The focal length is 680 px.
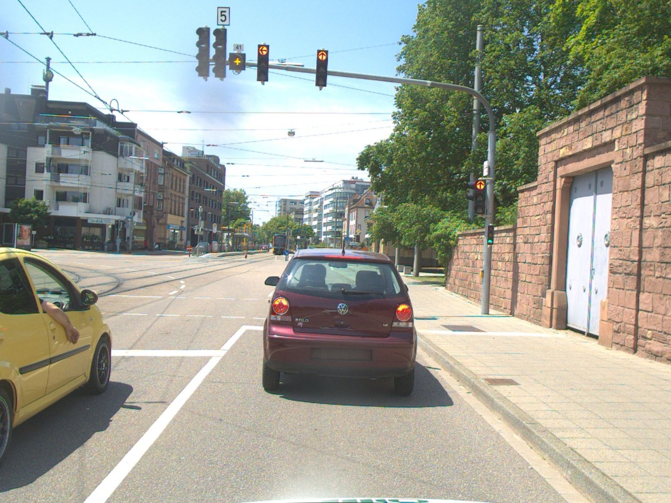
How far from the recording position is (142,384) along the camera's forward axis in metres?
7.14

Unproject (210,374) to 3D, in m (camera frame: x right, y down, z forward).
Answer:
(-1.42, 1.34, 7.71)

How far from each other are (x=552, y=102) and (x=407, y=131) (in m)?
5.82

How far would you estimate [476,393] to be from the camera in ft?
24.0

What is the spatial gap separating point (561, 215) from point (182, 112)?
1370 centimetres

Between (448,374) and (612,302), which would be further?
(612,302)

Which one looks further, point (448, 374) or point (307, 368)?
point (448, 374)

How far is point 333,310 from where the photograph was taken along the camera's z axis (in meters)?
6.70

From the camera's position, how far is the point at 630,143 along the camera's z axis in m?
10.3

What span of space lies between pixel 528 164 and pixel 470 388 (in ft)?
54.0

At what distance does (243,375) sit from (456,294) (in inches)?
611

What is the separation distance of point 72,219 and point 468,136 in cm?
5490

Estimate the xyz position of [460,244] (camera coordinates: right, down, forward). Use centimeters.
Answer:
(424, -24, 2293)

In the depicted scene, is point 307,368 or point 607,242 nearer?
point 307,368

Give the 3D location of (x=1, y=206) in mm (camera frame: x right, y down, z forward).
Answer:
(-34884, -4524, 70742)

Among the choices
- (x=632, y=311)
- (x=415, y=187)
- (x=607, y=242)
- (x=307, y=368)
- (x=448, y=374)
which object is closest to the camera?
(x=307, y=368)

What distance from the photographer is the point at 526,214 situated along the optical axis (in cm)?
1557

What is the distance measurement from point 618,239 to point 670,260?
155 centimetres

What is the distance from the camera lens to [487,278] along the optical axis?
16.4m

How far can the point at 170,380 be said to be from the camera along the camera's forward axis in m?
7.44

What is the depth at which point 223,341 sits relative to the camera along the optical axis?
34.0 ft

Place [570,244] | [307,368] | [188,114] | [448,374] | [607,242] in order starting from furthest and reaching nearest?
[188,114]
[570,244]
[607,242]
[448,374]
[307,368]

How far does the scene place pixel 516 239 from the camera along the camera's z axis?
1649cm
